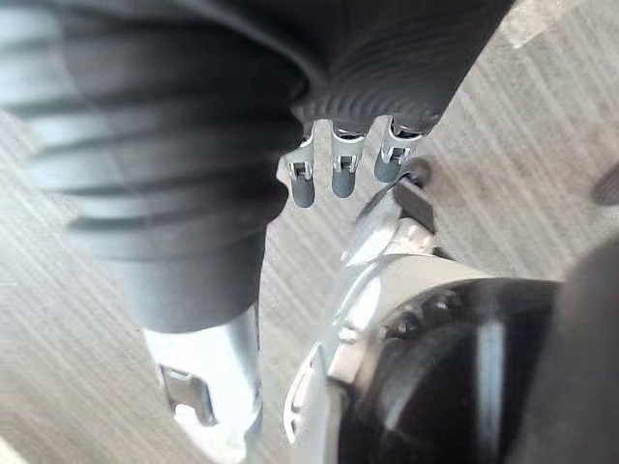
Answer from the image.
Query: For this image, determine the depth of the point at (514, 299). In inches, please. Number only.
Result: 3.4
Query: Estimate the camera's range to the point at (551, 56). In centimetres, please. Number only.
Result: 44.4
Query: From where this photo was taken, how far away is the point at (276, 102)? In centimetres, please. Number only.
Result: 5.6
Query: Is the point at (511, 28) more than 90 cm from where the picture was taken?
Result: Nope.
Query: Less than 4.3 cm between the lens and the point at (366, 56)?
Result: Nope.
